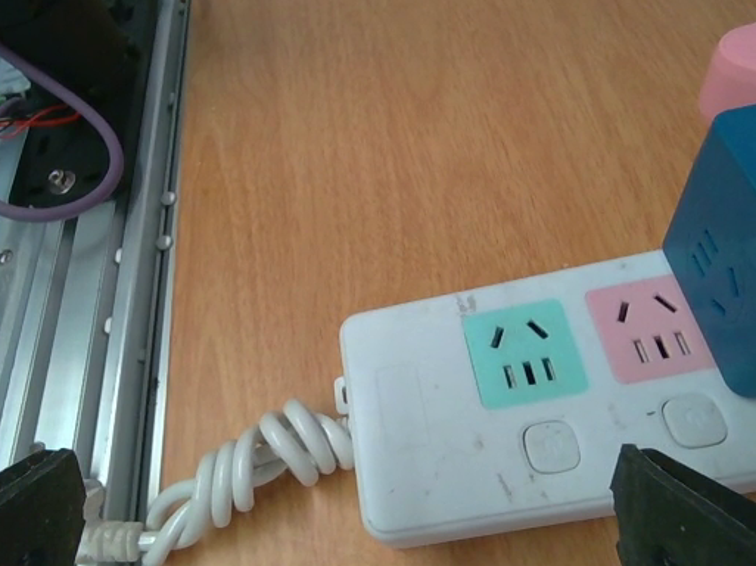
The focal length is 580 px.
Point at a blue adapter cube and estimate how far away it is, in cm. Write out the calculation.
Position in the image: (740, 242)
Opposite edges: (740, 109), (740, 394)
Apparent span = 394 - 109 = 285 px
Actual span ≈ 7.9 cm
Depth = focal length × actual span / apparent span = 580 × 7.9 / 285 = 16.1 cm
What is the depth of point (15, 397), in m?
0.261
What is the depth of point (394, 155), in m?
0.286
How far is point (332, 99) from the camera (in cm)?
31.7
